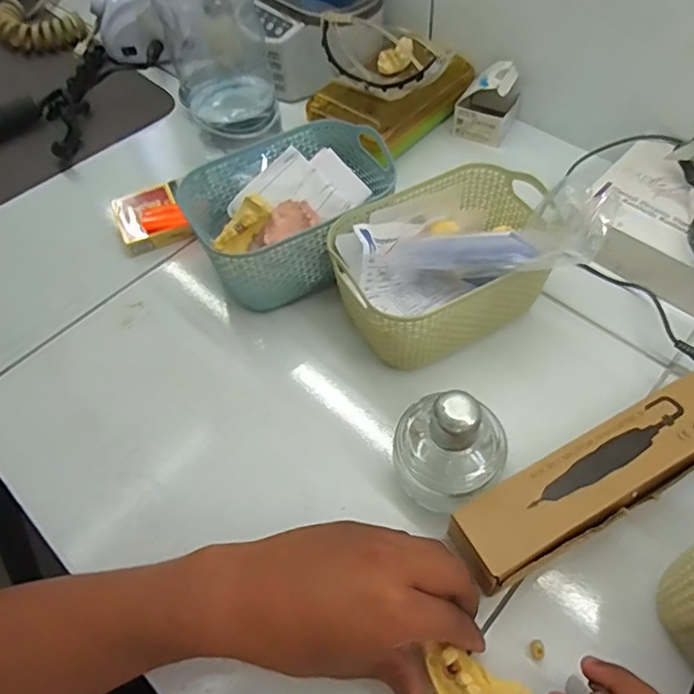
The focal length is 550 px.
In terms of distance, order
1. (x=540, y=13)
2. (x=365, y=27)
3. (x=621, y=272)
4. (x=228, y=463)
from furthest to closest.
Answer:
(x=540, y=13) > (x=365, y=27) > (x=621, y=272) > (x=228, y=463)

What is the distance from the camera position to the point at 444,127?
60.1cm

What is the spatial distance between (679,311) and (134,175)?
57.0 centimetres

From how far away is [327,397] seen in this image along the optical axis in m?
0.428

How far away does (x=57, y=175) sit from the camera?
23.92 inches

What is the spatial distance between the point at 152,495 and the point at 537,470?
0.877 ft

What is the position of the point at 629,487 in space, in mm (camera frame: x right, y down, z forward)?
(176, 88, 337)

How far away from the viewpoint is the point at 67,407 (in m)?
0.449

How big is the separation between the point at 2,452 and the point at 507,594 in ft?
1.255

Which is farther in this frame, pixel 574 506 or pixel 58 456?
pixel 58 456

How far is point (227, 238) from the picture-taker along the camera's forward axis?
459 mm

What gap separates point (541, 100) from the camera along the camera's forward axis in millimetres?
591

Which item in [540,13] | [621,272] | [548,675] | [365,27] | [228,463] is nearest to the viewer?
[548,675]

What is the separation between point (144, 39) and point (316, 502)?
0.615m

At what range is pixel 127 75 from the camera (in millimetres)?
663

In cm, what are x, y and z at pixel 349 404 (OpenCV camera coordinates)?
(0.2, 4.4, 42.5)

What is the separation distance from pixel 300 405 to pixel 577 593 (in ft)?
0.747

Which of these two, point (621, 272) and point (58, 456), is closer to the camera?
point (58, 456)

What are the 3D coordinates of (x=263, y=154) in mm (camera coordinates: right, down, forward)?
(-73, -170, 489)

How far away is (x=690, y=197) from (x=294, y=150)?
34.3 centimetres

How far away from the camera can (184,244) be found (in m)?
0.532

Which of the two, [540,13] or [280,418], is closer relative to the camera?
[280,418]

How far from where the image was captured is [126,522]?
0.387m
